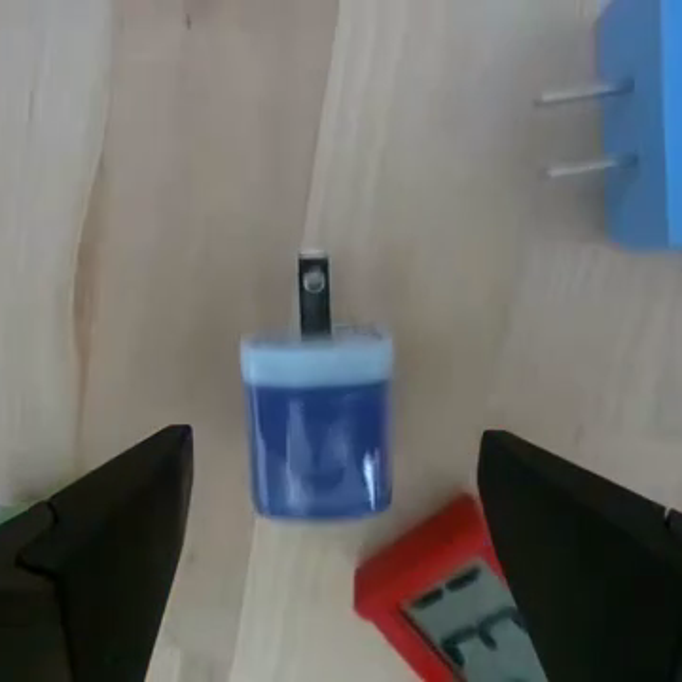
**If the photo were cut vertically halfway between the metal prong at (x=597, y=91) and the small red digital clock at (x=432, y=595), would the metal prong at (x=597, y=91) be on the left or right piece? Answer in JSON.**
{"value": "right"}

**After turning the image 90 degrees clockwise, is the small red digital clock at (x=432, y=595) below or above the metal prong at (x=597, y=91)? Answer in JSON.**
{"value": "above"}

